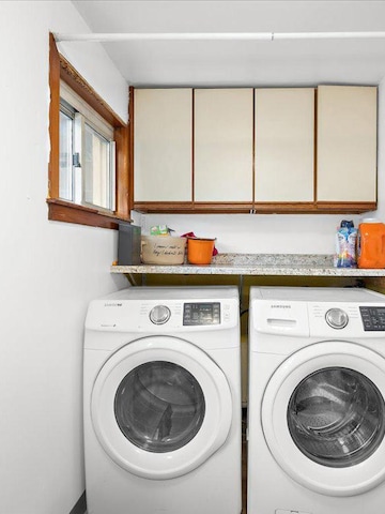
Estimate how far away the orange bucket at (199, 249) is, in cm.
228.7
